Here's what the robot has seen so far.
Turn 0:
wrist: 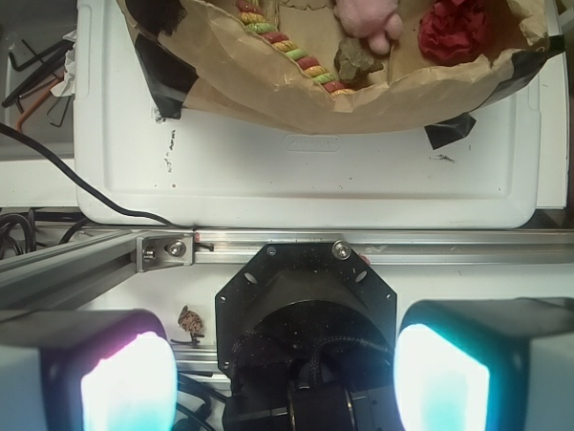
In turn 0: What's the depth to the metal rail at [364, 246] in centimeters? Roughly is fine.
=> Roughly 28 cm from the viewpoint.
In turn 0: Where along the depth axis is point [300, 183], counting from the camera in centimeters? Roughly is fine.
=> Approximately 28 cm.
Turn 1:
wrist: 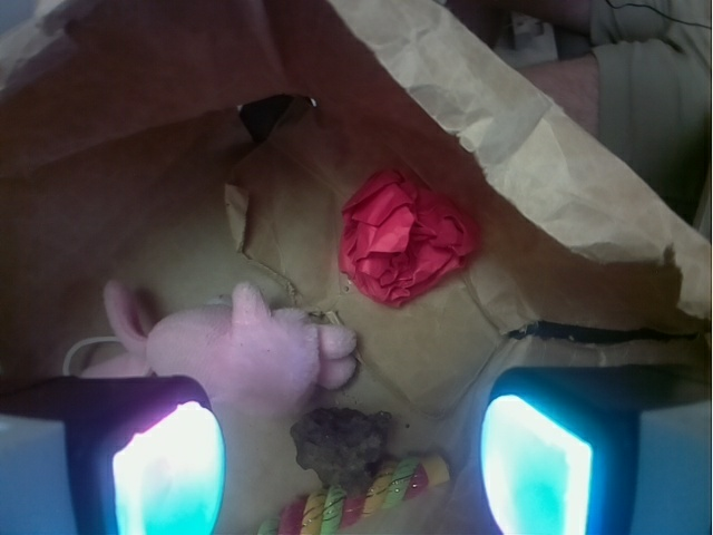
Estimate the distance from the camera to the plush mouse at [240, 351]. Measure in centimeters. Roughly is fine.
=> That's 13 cm.
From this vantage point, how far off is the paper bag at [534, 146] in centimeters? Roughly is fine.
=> It's roughly 8 cm from the lens.
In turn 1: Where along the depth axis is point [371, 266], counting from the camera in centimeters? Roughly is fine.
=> Roughly 14 cm from the viewpoint.
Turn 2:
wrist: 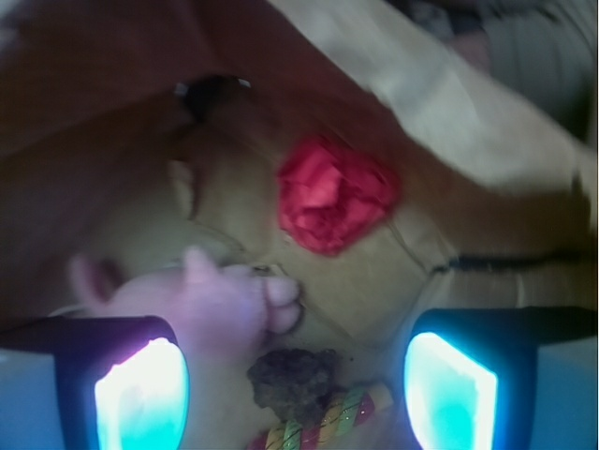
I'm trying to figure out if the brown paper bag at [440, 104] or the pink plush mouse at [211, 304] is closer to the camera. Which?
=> The brown paper bag is closest.
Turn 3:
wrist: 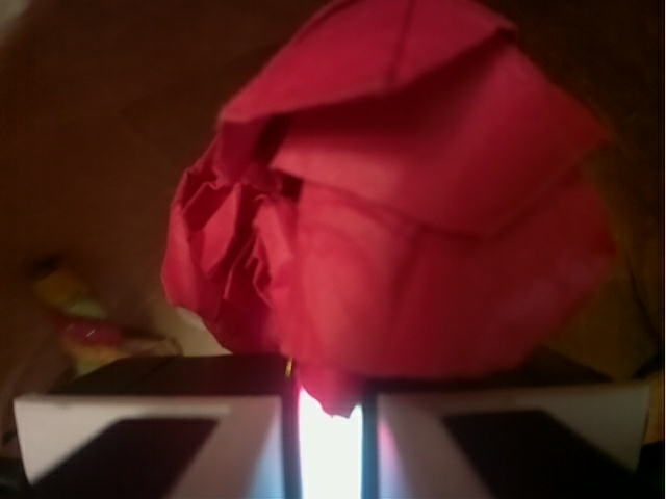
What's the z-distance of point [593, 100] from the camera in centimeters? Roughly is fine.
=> Estimated at 13 cm.
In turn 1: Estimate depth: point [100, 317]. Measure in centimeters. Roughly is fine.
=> 15 cm, roughly.
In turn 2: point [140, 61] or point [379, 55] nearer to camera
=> It looks like point [379, 55] is nearer.
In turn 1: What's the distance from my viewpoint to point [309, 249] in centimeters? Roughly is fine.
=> I'd say 17 cm.
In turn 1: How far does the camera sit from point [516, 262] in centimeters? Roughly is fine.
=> Roughly 16 cm.
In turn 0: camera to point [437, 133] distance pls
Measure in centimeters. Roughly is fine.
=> Depth: 28 cm.
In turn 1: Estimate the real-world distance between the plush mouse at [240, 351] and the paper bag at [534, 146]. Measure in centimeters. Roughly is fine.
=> 11 cm or so.
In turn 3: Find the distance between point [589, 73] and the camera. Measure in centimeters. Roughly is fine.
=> Depth: 13 cm.
